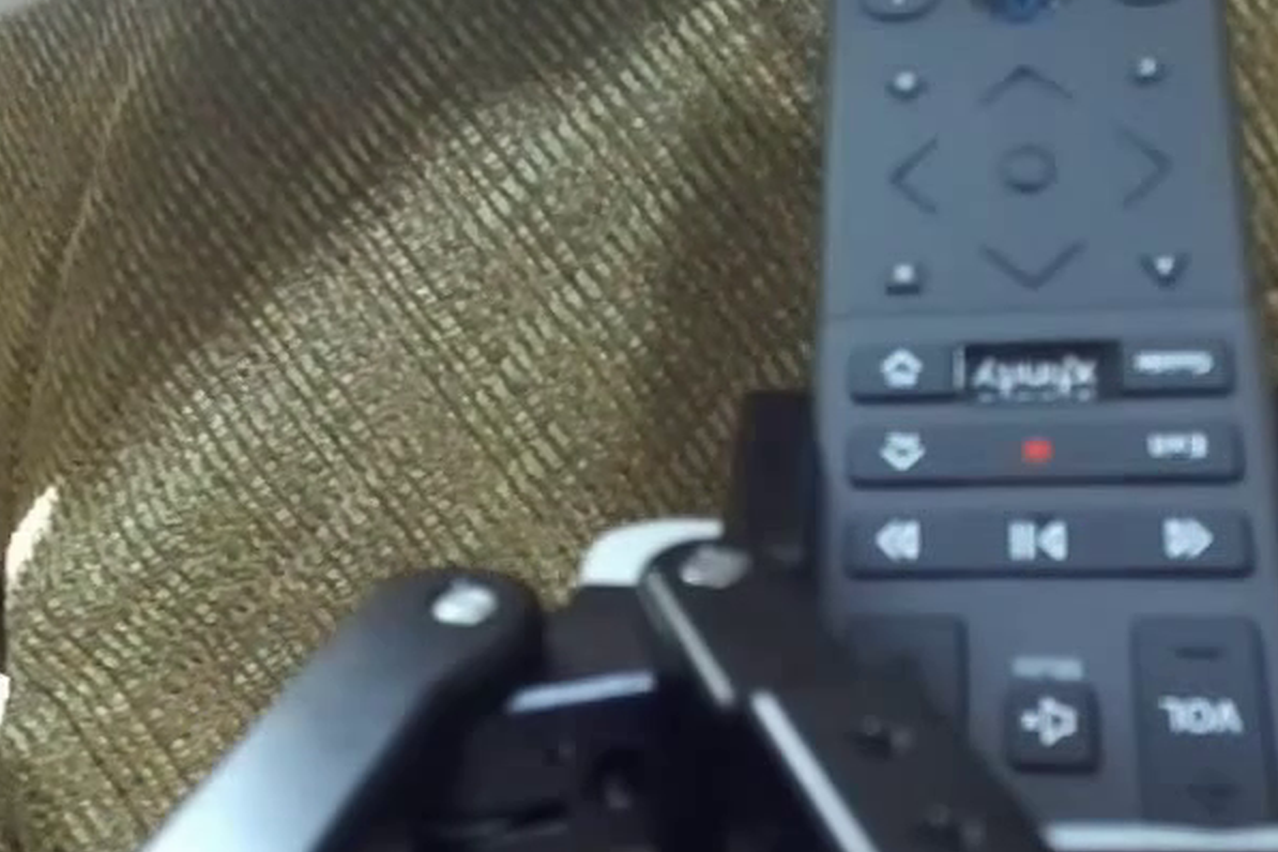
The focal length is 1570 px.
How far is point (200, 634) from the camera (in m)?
0.283
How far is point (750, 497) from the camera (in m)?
0.140
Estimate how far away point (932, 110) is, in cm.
16.6
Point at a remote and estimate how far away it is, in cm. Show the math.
Pixel: (1050, 457)
Edges: (826, 264), (1247, 218)
Size in pixels = √((1247 − 826)² + (264 − 218)²) = 424 px
Real size ≈ 4.2 cm
Distance from the camera = focal length × real size / size in pixels = 1570 × 4.2 / 424 = 15.6 cm
